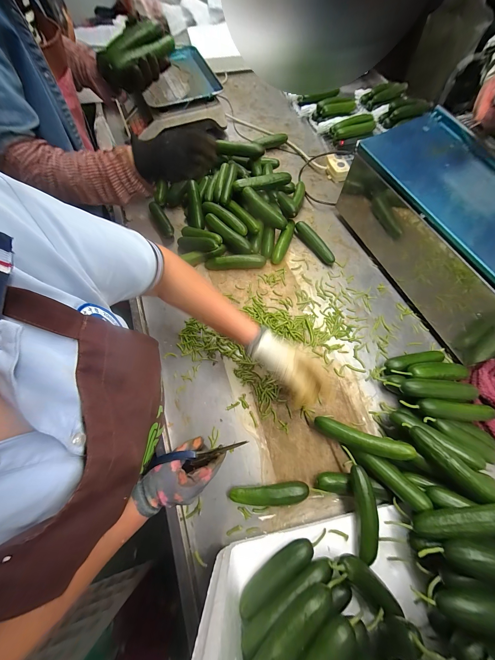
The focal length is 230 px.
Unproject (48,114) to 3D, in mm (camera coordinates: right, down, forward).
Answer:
(-380, -411, 431)

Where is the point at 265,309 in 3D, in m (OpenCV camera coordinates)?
(0.042, -0.048, 0.524)

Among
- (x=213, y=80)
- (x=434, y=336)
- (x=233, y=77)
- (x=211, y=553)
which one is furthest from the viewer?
(x=233, y=77)

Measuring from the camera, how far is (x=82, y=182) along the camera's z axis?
17.38 inches

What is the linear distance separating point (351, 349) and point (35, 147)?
70.3cm

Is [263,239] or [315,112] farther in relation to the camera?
[315,112]

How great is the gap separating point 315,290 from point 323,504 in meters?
0.42

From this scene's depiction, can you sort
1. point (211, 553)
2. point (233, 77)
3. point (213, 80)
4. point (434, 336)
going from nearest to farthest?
point (211, 553) → point (434, 336) → point (213, 80) → point (233, 77)

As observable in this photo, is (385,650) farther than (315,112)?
No

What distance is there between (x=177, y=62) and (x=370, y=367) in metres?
1.13

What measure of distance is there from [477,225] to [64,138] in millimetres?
842

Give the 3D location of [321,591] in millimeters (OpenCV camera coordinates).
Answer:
(92, 322, 278)

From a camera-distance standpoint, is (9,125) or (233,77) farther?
(233,77)

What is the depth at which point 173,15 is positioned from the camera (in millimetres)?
1028

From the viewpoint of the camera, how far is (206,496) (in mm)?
385

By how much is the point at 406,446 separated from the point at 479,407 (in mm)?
163

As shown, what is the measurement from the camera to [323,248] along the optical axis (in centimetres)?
55.6

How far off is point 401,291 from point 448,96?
4.970ft

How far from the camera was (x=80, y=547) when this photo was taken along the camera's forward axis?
0.695 ft

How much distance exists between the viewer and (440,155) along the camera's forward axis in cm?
50.1

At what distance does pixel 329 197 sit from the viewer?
2.151 feet

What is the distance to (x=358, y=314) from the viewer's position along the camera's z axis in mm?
516

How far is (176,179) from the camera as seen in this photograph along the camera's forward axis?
50.6cm
